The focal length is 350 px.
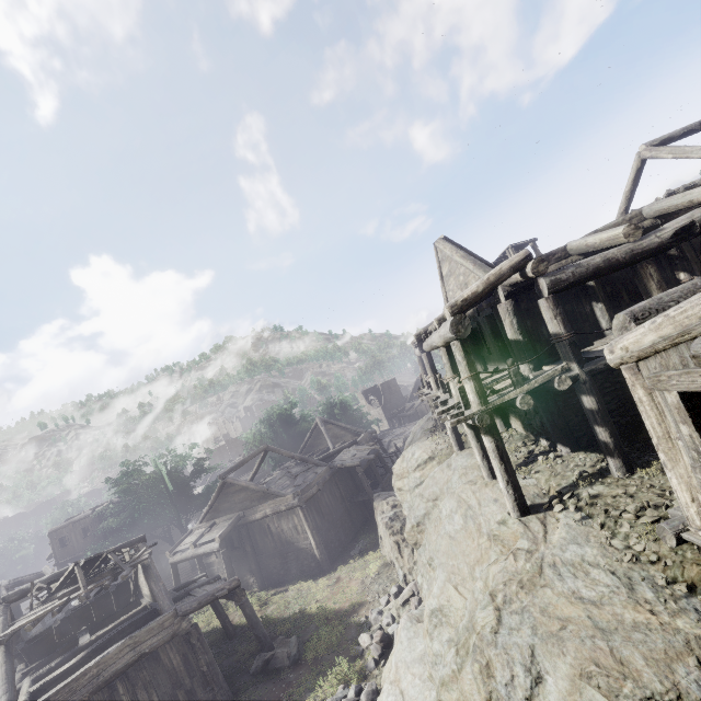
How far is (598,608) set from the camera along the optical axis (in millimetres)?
5059

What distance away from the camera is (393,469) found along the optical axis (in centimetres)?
1909

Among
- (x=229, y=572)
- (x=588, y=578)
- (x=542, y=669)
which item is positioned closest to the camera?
(x=542, y=669)

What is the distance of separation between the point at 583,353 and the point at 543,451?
10.5ft

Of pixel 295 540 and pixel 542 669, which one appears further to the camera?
pixel 295 540

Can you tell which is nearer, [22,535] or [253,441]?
[253,441]

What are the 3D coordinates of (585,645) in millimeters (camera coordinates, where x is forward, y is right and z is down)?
(4621, 3098, 3892)

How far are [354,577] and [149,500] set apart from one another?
2379 cm

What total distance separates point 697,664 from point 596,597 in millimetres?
1352

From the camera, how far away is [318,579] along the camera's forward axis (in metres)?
20.1

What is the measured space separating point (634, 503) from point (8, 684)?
60.9 feet

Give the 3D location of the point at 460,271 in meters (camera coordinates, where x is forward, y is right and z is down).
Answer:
(13.93, 4.37, -3.16)

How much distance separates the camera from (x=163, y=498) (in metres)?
33.2

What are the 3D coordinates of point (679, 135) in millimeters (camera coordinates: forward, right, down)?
(14594, 13704, -8961)

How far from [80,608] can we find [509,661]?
816 inches

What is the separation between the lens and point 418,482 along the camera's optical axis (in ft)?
55.4

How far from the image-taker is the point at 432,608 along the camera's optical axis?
8.69 m

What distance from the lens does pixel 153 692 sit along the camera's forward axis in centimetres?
1187

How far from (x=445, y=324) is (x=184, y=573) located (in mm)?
37339

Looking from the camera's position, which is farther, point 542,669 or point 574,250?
point 574,250

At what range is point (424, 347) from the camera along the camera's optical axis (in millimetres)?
14789

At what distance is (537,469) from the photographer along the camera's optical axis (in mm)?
10016

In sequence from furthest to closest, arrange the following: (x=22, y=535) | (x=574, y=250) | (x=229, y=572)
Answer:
(x=22, y=535)
(x=229, y=572)
(x=574, y=250)
